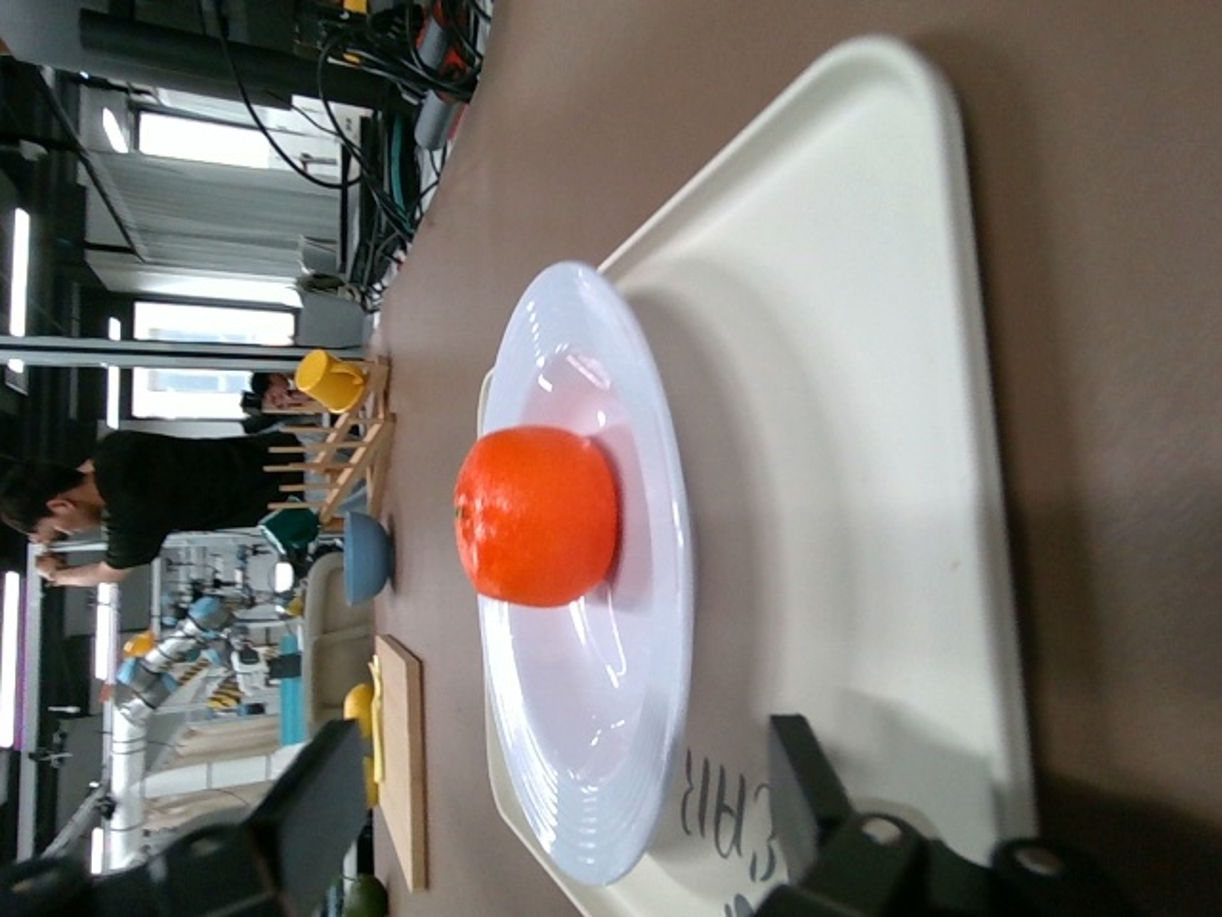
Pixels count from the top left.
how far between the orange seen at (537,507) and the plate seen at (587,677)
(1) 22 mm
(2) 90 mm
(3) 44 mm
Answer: (2)
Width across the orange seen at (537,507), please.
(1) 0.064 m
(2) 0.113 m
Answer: (1)
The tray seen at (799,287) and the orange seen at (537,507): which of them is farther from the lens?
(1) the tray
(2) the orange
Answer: (2)
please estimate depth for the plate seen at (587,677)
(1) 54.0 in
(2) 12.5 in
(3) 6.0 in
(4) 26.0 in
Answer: (2)
